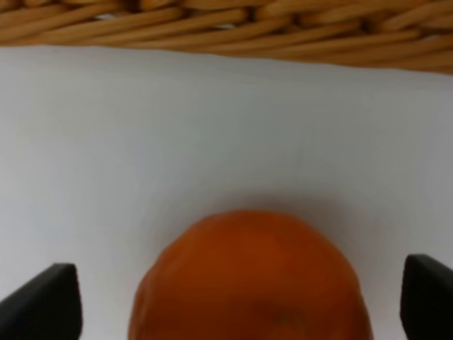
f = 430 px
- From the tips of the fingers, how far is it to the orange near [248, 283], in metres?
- Roughly 0.003 m.
